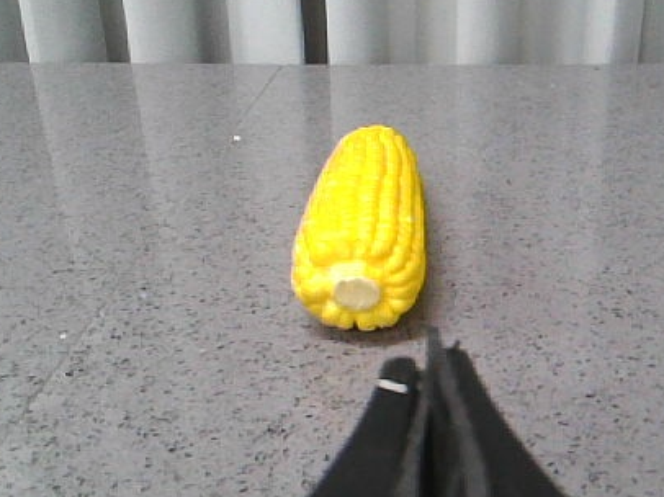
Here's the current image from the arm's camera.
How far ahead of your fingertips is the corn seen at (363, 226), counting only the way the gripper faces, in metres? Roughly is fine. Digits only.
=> 0.17
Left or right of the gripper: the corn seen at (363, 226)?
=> left
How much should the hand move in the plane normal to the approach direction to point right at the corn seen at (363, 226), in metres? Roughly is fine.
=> left by 0.02 / down by 0.04
